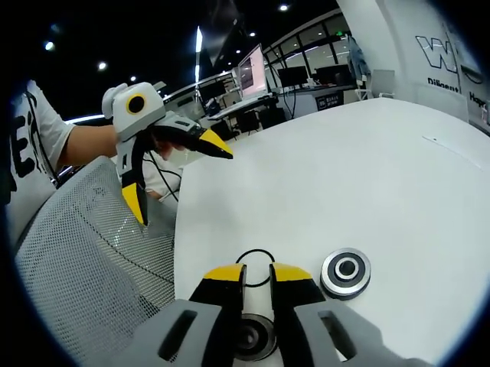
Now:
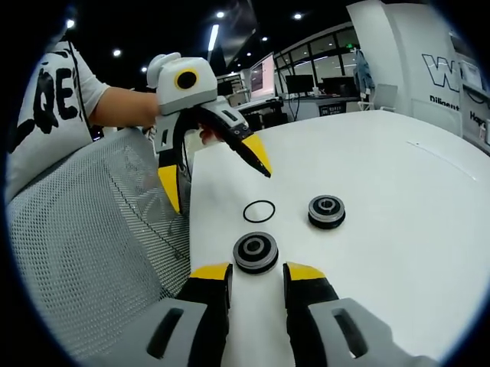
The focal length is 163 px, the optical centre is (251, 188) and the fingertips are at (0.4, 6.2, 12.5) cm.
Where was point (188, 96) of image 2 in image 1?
[141, 119]
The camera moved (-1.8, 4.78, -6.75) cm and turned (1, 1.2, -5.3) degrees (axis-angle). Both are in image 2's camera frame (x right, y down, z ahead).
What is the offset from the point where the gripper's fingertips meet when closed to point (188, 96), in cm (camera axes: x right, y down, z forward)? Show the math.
Match in image 1: (141, 119)
Lens distortion: too large to triangulate
Estimated depth ≈ 16.0 cm
Right of the camera ≈ -7.5 cm
Down from the camera ≈ -10.9 cm
Offset = (right, down, depth) - fingertips = (-7.5, -10.9, 16.0) - (0.4, 6.2, 12.5) = (-7.9, -17.1, 3.5) cm
If I closed now, would that point be between the fingertips? no
